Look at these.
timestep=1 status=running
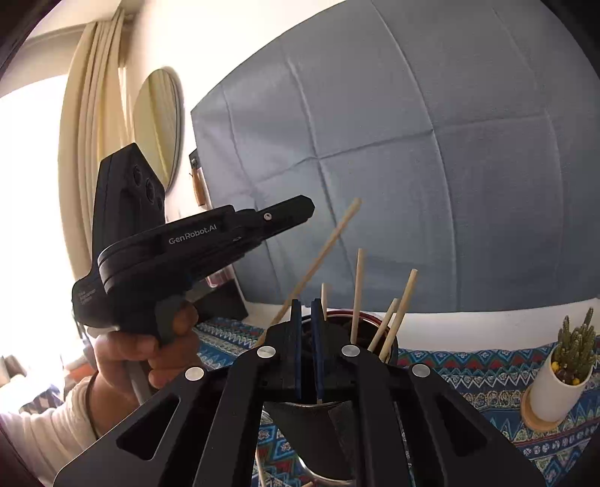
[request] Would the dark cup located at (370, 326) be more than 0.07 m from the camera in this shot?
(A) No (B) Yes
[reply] B
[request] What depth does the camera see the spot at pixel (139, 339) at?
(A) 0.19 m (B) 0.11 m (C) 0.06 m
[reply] B
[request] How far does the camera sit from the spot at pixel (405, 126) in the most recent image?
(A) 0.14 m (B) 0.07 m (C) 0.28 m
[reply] C
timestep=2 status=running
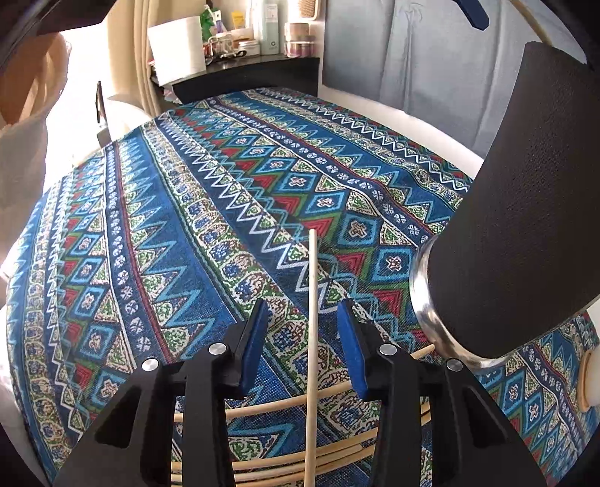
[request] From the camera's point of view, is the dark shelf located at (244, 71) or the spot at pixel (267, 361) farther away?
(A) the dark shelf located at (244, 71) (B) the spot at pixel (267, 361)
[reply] A
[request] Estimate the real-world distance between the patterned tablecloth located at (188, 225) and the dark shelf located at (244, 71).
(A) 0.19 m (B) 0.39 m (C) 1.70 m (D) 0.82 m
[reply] B
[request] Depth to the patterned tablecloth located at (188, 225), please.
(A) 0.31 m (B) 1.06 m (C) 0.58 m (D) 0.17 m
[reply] D
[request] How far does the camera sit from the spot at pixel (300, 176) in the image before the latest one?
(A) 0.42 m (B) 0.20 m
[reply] A
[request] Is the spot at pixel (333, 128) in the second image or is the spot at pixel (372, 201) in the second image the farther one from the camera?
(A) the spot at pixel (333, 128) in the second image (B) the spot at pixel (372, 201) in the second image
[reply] A
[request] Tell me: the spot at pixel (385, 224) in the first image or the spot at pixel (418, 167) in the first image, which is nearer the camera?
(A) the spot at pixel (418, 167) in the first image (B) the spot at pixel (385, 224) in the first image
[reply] A
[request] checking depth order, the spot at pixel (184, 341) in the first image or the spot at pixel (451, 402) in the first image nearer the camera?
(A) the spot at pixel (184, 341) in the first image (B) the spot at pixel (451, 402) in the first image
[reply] B
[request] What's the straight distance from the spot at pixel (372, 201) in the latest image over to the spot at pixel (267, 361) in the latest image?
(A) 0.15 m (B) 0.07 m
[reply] A
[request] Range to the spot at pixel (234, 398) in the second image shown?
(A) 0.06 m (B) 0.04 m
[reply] A
